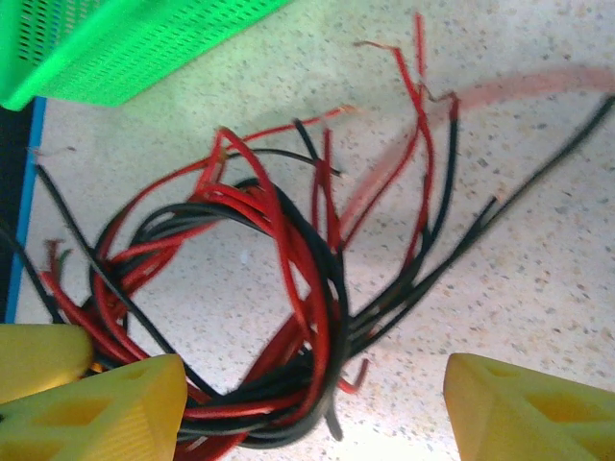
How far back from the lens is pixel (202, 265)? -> 0.297 m
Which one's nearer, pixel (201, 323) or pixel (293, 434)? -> Pixel (293, 434)
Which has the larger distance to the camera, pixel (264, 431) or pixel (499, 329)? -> Pixel (499, 329)
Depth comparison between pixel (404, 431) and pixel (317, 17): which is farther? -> Pixel (317, 17)
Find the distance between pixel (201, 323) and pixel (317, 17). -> 0.236 m
